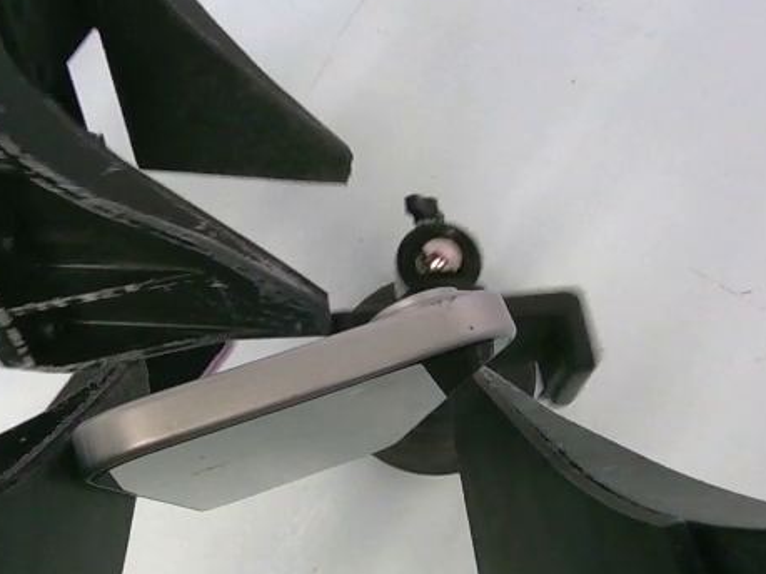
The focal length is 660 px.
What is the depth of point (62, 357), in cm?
17.0
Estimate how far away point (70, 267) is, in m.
0.161
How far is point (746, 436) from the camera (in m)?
0.333
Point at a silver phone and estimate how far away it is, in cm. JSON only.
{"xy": [202, 444], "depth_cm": 10.4}
